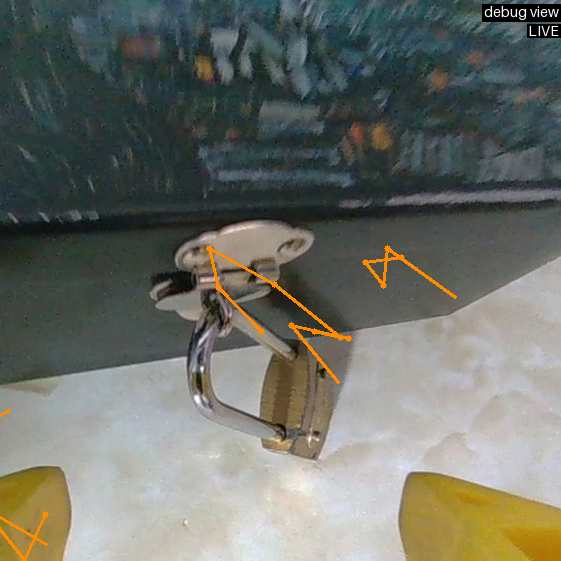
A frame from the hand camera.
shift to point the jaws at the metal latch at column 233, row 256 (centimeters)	left 0 and up 4
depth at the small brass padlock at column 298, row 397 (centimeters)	13
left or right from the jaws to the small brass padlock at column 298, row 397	right
